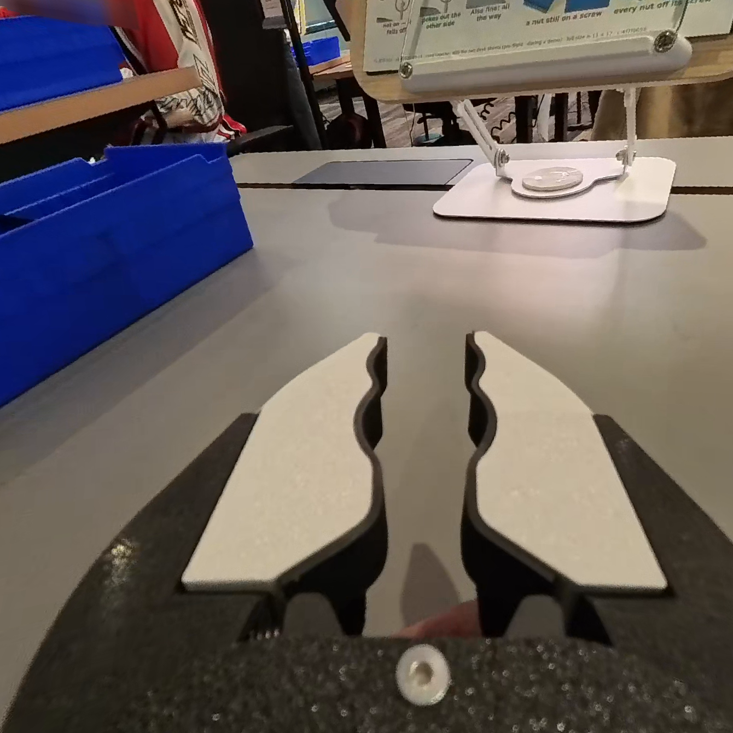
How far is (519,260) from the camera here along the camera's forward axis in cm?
35.2

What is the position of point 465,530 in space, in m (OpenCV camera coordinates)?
(0.018, 0.029, 0.077)

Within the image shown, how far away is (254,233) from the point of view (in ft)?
1.787

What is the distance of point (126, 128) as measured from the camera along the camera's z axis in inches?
32.35

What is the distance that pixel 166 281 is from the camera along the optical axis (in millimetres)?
437

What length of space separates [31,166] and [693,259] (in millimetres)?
874

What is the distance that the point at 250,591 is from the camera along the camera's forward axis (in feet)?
0.212

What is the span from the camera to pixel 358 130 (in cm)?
280.2

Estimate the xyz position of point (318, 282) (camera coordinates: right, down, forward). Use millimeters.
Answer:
(-38, -75, 405)

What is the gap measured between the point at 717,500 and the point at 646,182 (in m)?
0.361

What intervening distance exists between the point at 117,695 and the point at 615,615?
61 mm

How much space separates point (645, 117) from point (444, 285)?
4.395ft

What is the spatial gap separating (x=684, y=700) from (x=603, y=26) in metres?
0.388

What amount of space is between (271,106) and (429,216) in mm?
1242

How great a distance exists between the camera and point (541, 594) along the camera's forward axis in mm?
62

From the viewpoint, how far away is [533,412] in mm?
90

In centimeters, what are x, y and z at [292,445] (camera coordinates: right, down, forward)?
(-1.3, 1.5, 8.8)

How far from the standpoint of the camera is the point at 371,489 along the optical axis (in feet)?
0.252
